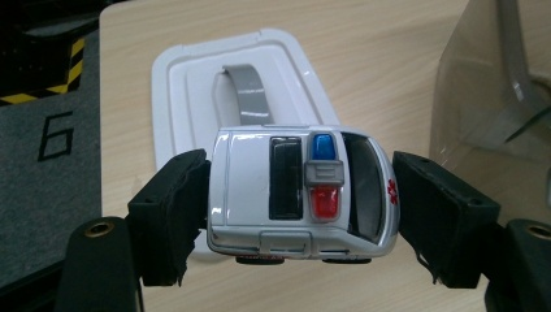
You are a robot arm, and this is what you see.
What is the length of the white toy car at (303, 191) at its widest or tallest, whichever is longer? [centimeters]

Roughly 5.4 cm at its longest.

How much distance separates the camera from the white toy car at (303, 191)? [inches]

The depth is 3.1 in.

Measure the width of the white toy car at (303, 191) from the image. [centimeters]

roughly 3.8 cm

